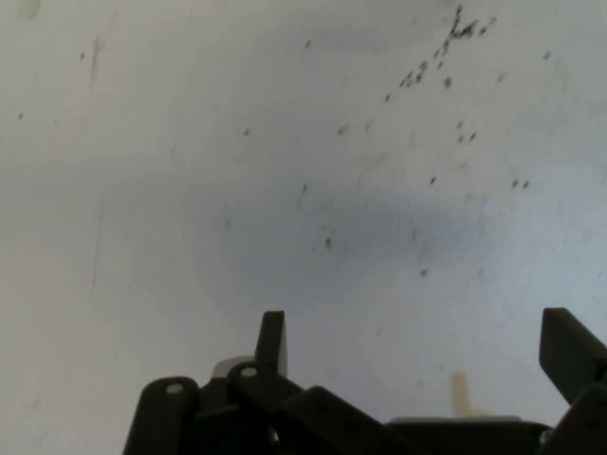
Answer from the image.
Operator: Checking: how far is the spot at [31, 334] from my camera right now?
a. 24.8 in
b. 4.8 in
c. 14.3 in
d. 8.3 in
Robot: c
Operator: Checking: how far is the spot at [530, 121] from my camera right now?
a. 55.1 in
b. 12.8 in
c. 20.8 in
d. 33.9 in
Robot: b
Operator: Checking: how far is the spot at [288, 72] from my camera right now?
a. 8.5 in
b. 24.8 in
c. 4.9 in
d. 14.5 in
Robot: d
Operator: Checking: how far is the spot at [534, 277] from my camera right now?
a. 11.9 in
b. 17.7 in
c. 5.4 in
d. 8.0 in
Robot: a
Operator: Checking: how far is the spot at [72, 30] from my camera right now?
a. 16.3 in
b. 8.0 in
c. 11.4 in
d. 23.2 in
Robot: a
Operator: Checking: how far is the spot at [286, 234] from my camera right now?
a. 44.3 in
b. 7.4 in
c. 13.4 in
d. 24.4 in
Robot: c
